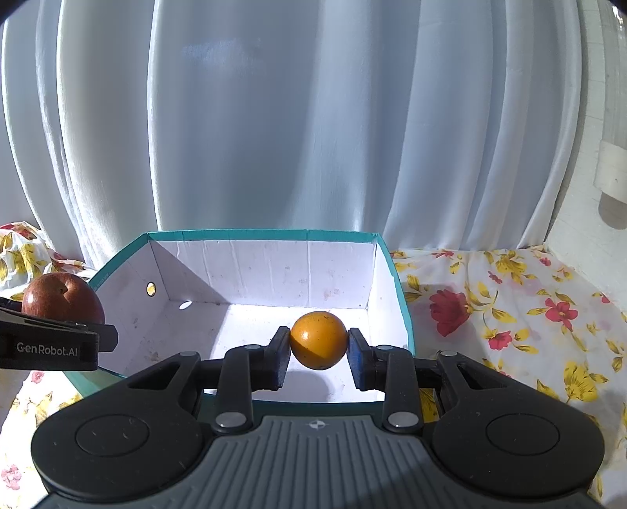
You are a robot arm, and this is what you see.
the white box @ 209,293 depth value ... 364 mm
